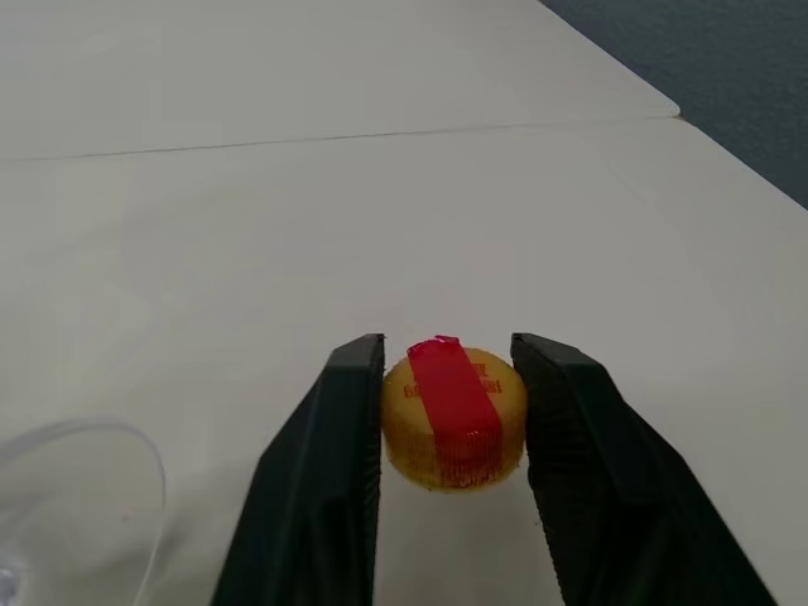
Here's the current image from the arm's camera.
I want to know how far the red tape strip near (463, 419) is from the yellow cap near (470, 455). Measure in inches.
0.2 in
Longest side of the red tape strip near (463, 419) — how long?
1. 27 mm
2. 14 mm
1
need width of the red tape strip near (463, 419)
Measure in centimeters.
1.0 cm
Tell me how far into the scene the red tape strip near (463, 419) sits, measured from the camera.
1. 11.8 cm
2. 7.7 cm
2
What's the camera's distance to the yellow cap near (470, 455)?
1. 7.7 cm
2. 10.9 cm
1
